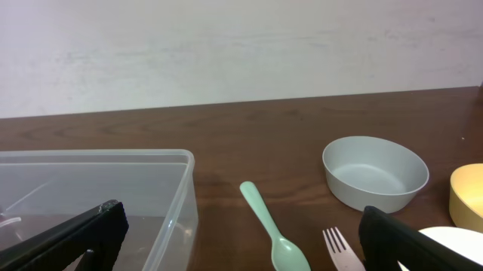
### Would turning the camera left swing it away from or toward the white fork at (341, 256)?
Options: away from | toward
away from

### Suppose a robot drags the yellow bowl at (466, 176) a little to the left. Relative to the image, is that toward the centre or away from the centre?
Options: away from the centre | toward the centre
toward the centre

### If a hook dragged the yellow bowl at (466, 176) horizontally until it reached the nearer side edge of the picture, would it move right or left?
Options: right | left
right

